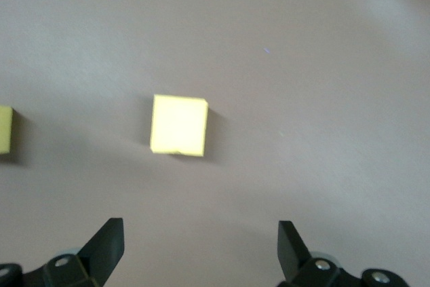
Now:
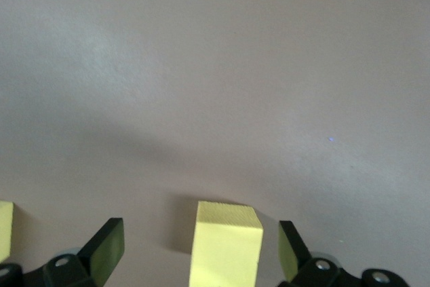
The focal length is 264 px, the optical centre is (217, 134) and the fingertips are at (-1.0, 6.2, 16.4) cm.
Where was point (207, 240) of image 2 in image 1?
[162, 111]
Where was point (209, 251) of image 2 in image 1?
[164, 118]
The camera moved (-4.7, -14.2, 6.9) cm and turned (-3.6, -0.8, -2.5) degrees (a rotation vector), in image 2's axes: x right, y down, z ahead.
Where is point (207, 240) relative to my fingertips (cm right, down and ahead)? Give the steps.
In image 1: (162, 111)
Lens distortion: small
Corrected for the turn = (162, 111) rotated by (3.6, 0.8, 2.5) degrees = (167, 92)
Disparity in y = 92 - 240 = -148 px
Pixels from centre = 92 - 134 = -42 px
Depth = (focal length * move down - pixels from centre * move ahead) / disparity = (264 * (-14.2) - (-42) * 6.9) / (-148) = (-3748.8 - (-289.8)) / (-148) = -3459 / (-148) = 23.4 cm
Right of the camera = (x - centre x) * depth / focal length = (207 - 217) * 23.4 / 264 = -0.9 cm
Down from the camera = (y - centre y) * depth / focal length = (240 - 134) * 23.4 / 264 = 9.4 cm
From the fingertips = (right, down, depth) - fingertips = (-0.9, 9.4, 23.4) - (-1.0, 6.2, 16.4) = (0.1, 3.2, 7.0) cm
Between the fingers? no
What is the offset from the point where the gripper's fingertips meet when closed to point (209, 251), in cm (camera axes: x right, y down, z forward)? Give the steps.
In image 1: (164, 118)
Lens distortion: small
Corrected for the turn = (164, 118) rotated by (3.6, 0.8, 2.5) degrees = (169, 99)
Disparity in y = 99 - 251 = -152 px
Pixels from centre = 99 - 134 = -35 px
Depth = (focal length * move down - pixels from centre * move ahead) / disparity = (264 * (-14.2) - (-35) * 6.9) / (-152) = (-3748.8 - (-241.5)) / (-152) = -3507.3 / (-152) = 23.1 cm
Right of the camera = (x - centre x) * depth / focal length = (209 - 217) * 23.1 / 264 = -0.7 cm
Down from the camera = (y - centre y) * depth / focal length = (251 - 134) * 23.1 / 264 = 10.2 cm
From the fingertips = (right, down, depth) - fingertips = (-0.7, 10.2, 23.1) - (-1.0, 6.2, 16.4) = (0.3, 4.0, 6.7) cm
Between the fingers? no
